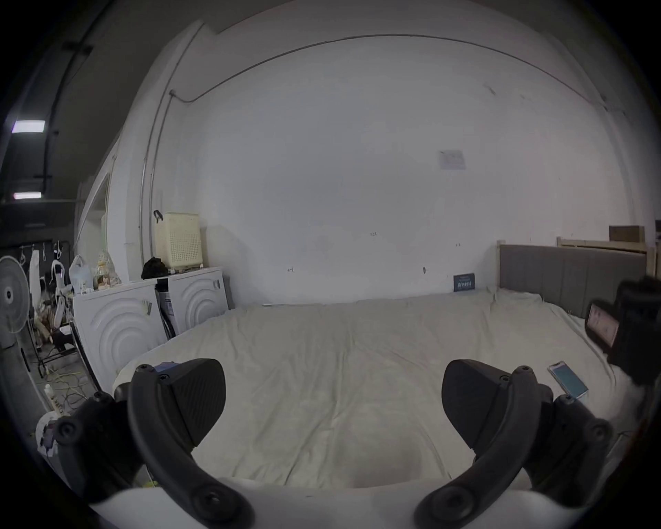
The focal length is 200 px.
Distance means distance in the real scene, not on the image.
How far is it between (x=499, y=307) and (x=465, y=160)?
107.5 cm

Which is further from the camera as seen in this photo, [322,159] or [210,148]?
[210,148]

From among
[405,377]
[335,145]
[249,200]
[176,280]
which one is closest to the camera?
[405,377]

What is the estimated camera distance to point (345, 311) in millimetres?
1130

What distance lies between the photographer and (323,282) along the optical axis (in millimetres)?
1432

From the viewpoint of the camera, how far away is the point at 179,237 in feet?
4.19

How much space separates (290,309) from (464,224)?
4.461ft

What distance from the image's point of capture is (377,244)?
132.2cm

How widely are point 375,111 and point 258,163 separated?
105.3 centimetres

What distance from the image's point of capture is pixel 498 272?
107.2cm

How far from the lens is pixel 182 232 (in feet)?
4.28

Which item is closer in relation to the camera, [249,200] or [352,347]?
[352,347]

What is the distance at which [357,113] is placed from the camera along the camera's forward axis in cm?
123.1

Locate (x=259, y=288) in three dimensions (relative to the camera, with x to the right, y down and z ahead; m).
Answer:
(-0.597, 0.199, 1.564)

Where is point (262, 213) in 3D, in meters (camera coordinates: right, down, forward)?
(-0.556, -0.417, 1.493)

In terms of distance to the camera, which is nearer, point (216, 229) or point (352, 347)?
point (352, 347)

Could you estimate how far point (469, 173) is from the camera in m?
1.11

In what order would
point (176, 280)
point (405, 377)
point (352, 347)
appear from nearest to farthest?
point (405, 377) < point (352, 347) < point (176, 280)

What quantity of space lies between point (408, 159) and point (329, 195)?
63.9 centimetres

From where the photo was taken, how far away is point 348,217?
1.35 m

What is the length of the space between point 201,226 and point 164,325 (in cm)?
110.4

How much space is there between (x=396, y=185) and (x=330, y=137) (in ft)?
2.05

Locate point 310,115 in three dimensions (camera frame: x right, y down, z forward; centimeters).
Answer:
(-16.6, -123.3, 131.1)
